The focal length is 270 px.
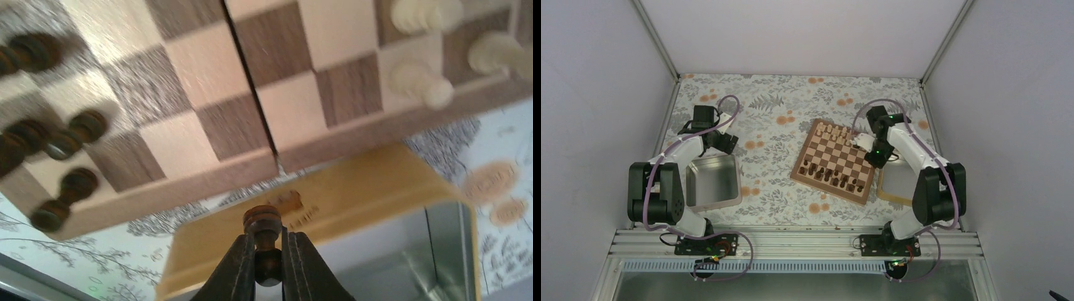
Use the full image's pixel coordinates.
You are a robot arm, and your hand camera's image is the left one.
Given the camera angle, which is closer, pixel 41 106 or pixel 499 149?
pixel 41 106

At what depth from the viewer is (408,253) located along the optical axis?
22.5 centimetres

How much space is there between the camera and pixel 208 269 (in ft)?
0.488

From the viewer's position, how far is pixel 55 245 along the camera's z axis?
19.3cm

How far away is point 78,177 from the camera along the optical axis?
0.439 feet

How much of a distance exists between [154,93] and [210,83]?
2.6 centimetres

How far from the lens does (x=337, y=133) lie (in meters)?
0.139

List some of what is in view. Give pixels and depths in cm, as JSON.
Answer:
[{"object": "light wooden tray", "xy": [352, 188], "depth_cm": 15.1}]

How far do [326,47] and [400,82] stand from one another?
3.9cm

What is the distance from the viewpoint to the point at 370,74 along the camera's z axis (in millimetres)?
125

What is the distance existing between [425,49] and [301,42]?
0.189ft

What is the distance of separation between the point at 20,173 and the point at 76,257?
96mm

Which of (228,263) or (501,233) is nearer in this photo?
(228,263)

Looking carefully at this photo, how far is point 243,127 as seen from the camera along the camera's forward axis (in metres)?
0.133

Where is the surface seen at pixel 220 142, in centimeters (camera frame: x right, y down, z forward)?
(-2.3, -0.5, 13.6)

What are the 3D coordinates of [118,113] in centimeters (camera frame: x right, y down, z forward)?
(-7.0, -1.8, 12.5)

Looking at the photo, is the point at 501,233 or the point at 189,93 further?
the point at 501,233

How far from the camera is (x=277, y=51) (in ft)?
0.382
